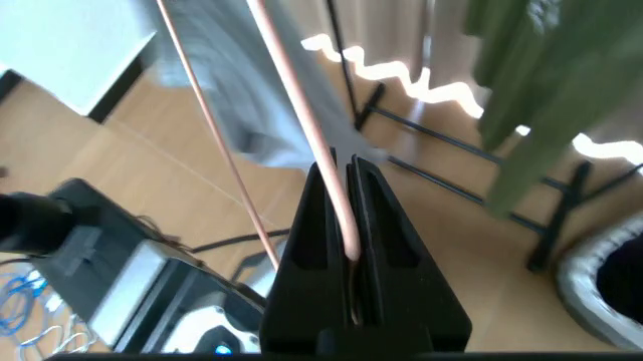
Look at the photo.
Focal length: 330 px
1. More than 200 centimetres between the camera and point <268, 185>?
No.
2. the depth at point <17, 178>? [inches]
The camera is 67.2 inches from point <17, 178>.
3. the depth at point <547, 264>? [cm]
Estimated at 92.8 centimetres.
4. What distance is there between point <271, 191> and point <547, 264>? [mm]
Straight line: 926 millimetres.
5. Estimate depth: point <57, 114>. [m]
Around 1.759 metres.
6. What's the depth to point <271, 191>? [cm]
126.7 centimetres, roughly.
